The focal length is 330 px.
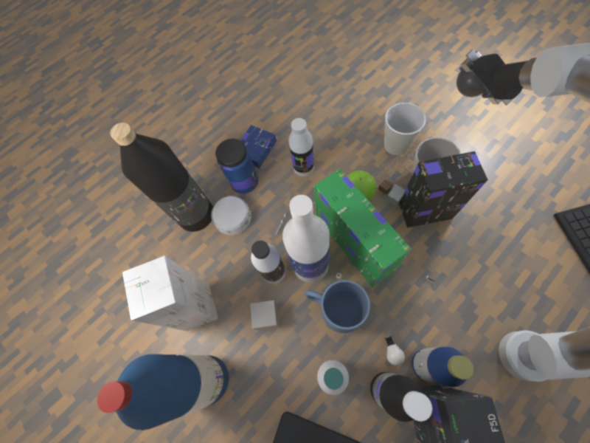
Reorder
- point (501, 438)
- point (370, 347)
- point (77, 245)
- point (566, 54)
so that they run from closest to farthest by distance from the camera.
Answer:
point (501, 438) → point (566, 54) → point (370, 347) → point (77, 245)

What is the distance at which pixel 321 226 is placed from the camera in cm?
51.6

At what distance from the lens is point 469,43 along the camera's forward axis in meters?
0.907

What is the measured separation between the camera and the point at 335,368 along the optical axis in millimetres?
527

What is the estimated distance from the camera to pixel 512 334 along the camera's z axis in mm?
606

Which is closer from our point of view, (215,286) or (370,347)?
(370,347)

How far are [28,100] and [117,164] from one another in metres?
0.397

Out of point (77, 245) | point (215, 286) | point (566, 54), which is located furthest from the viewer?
point (77, 245)

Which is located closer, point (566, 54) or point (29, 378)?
point (566, 54)

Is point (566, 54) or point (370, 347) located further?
point (370, 347)

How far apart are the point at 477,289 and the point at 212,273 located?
0.545m

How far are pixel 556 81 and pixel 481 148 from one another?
35.3 cm

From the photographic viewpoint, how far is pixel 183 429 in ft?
2.022

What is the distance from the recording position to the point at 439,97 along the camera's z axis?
0.848 meters

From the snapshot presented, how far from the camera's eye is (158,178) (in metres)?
0.554

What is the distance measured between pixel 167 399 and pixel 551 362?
534 mm

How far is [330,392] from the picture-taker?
0.528 metres

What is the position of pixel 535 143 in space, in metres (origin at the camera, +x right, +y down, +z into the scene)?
(0.557, -0.181, 0.775)

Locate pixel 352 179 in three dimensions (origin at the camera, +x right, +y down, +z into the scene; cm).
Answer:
(12.3, -8.8, 70.8)

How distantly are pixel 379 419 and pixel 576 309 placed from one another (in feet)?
1.405

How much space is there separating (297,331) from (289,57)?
2.425 ft

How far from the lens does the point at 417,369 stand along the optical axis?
592 mm

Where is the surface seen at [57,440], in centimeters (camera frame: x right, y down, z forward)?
(-44.5, 41.1, 62.7)
